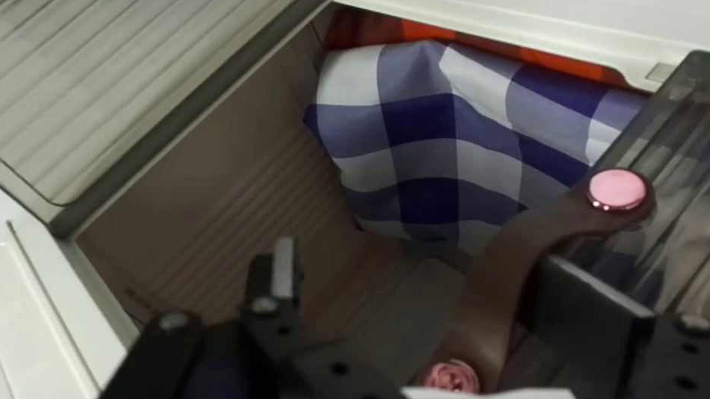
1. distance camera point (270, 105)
Roughly 37.5cm.
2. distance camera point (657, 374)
Roughly 9.9cm.
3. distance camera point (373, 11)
Roughly 30.4cm.
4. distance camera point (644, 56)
Roughly 20.1cm.
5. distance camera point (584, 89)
Roughly 25.8cm.
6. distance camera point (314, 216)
Roughly 44.5cm.
